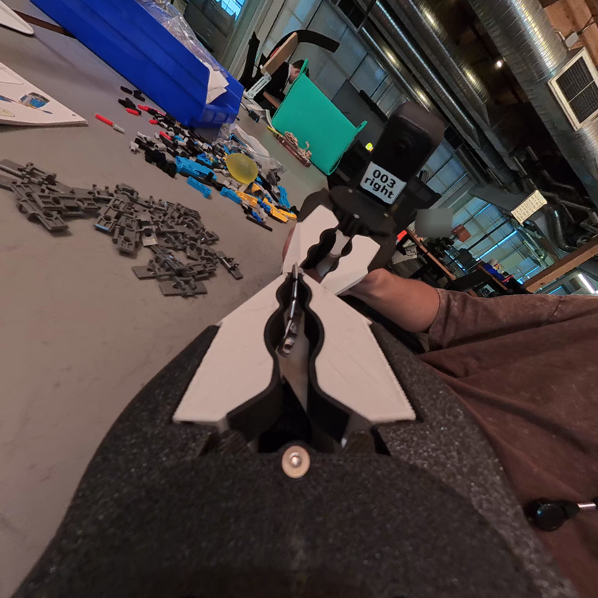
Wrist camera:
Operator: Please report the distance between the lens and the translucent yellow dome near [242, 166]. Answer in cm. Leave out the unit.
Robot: 43.3
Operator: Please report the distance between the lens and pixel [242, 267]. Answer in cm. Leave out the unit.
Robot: 28.7
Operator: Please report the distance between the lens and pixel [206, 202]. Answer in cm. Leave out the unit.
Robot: 33.0
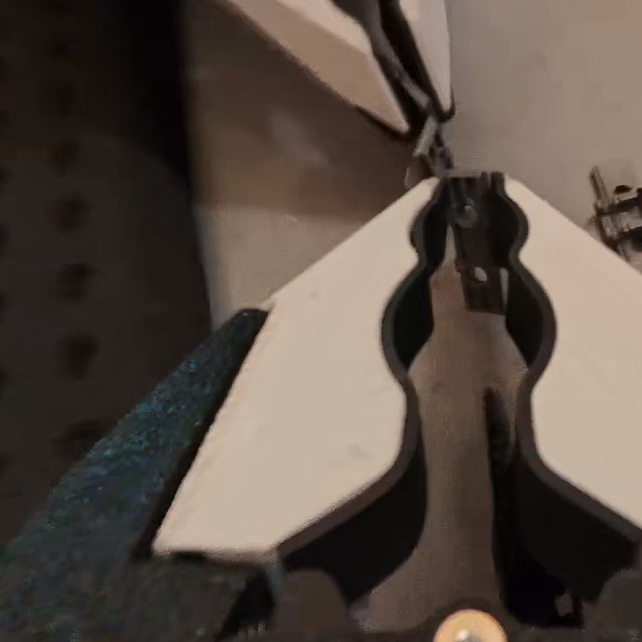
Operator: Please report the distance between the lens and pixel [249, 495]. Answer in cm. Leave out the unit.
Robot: 7.5
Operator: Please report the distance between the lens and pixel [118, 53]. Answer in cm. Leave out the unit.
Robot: 21.7
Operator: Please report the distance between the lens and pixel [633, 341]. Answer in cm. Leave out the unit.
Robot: 8.1
